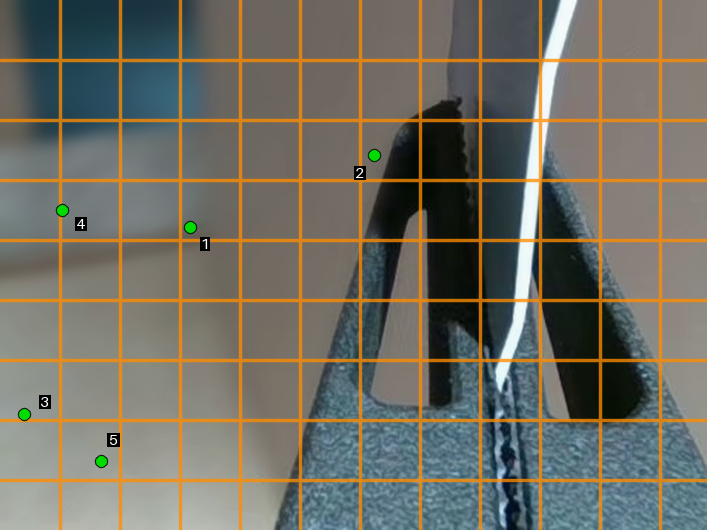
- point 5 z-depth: 1.1m
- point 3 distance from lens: 1.1m
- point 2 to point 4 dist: 0.8m
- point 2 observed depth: 0.6m
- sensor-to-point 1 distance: 1.3m
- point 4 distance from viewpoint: 1.3m
